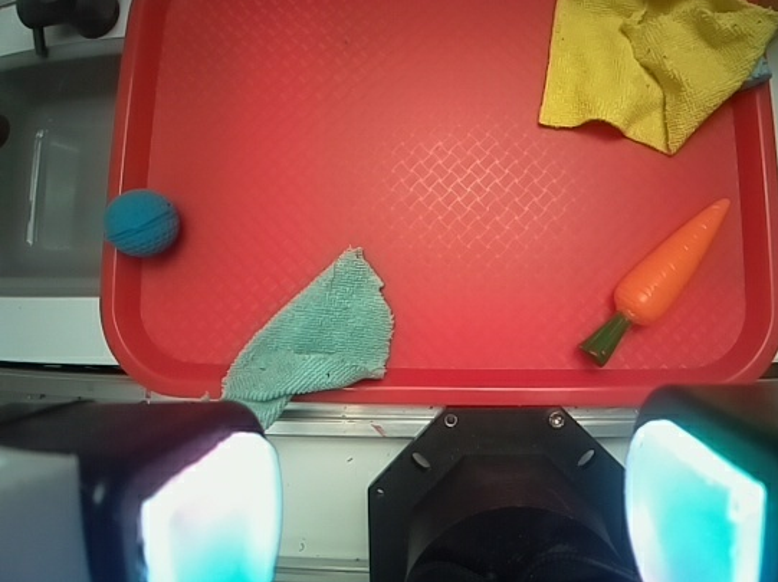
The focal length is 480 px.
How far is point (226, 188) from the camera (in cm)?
34.1
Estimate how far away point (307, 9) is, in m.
0.353
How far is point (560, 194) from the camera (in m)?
0.334
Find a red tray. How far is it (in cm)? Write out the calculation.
Pixel: (432, 167)
Endpoints: (111, 160), (775, 167)
Size in pixels = sqrt((775 - 111)**2 + (167 - 160)**2) = 664 px
True size ~ 47.1 cm
Distance = focal length * true size / size in pixels = 480 * 47.1 / 664 = 34.0 cm
